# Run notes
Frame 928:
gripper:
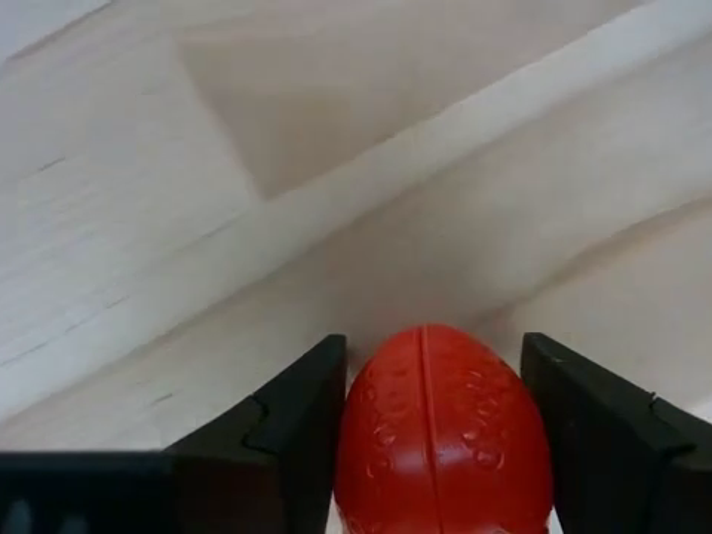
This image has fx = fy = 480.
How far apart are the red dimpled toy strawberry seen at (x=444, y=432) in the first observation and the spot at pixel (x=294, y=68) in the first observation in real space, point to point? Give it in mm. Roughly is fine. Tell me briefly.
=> Approximately 70 mm.
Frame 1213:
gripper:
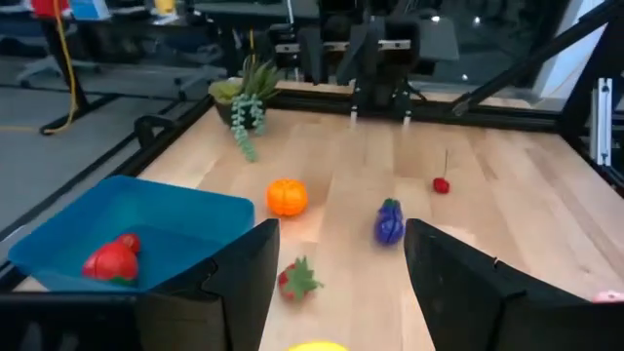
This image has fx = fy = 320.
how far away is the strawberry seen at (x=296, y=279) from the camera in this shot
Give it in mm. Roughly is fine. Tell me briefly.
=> Looks like 296 mm.
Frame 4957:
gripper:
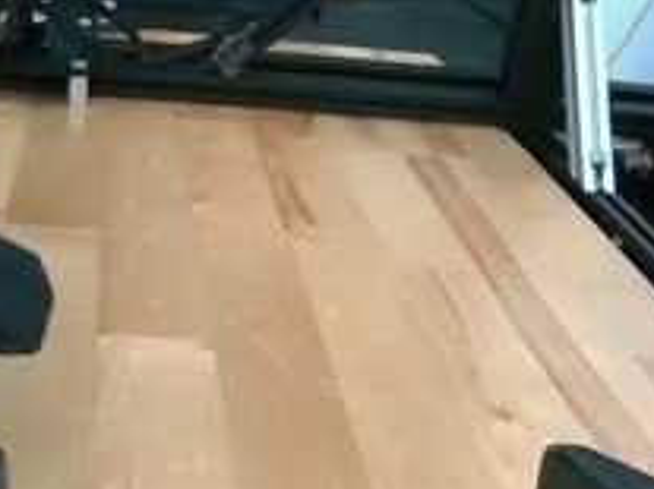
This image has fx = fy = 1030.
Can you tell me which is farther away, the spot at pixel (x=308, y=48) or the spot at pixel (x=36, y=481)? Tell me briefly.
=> Probably the spot at pixel (x=308, y=48).
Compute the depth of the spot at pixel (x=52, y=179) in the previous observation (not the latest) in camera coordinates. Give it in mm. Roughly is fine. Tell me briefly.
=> Maybe 1784 mm.
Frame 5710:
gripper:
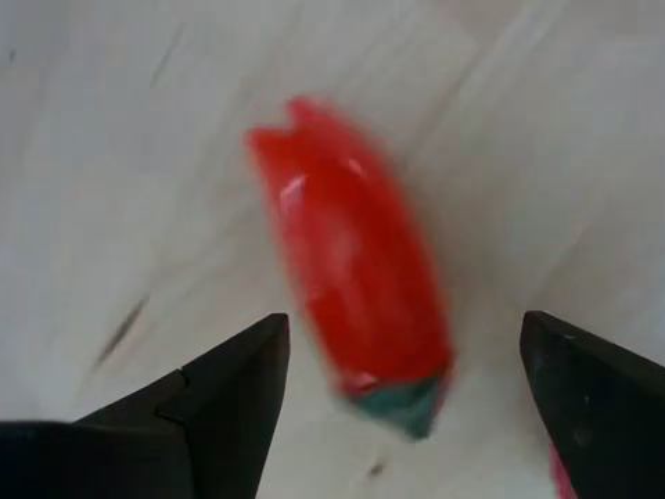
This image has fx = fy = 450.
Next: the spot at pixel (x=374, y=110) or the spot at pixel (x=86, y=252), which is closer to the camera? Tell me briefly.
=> The spot at pixel (x=374, y=110).
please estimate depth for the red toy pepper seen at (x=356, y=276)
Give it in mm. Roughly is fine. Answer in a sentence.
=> The camera is 91 mm from the red toy pepper seen at (x=356, y=276).
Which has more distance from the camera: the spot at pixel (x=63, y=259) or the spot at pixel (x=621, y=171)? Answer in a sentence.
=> The spot at pixel (x=63, y=259) is more distant.
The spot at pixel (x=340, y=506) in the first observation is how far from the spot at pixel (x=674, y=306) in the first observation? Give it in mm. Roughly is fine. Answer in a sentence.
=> The distance is about 84 mm.
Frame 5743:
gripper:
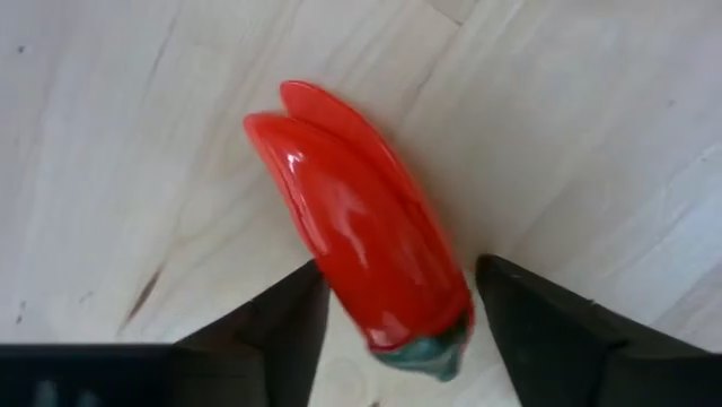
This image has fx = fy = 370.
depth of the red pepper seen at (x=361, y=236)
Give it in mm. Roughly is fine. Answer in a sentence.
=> Its depth is about 83 mm.
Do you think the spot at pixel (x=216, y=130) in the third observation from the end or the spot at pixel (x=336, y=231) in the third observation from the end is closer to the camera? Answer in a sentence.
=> The spot at pixel (x=336, y=231) in the third observation from the end is closer to the camera.
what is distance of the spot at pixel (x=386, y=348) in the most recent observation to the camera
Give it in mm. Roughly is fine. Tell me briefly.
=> About 90 mm from the camera.
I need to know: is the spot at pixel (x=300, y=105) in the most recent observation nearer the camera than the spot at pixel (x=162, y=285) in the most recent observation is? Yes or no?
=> yes
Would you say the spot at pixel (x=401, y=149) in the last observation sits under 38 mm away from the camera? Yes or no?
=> no
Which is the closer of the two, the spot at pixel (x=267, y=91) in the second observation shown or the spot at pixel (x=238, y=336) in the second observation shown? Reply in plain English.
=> The spot at pixel (x=238, y=336) in the second observation shown, I think.
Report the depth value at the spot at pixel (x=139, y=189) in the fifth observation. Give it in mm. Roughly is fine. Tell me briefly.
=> Looks like 108 mm.
